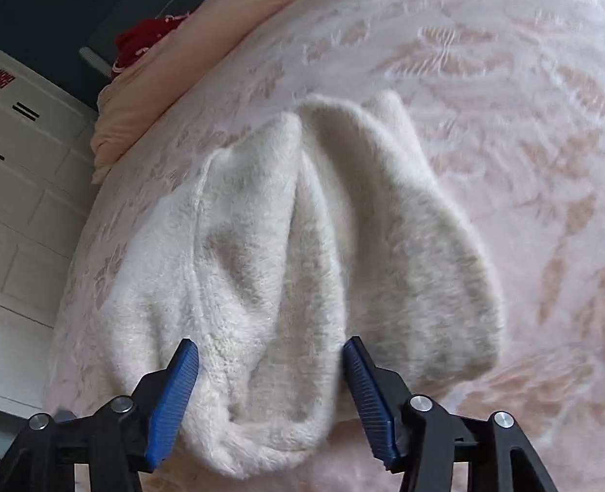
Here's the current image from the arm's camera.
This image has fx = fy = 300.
(1) The spot at (293, 246) — depth?
Solution: It's about 14.2 cm away.
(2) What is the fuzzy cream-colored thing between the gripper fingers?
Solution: It is a crumpled piece of soft, fluffy fabric.
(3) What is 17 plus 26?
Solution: 17 plus 26 is 43.
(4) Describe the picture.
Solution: A black gripper with blue finger pads is held over a crumpled cream fluffy cloth on a bed with a pink patterned cover.
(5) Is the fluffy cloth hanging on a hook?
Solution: No, it is lying on the bed.
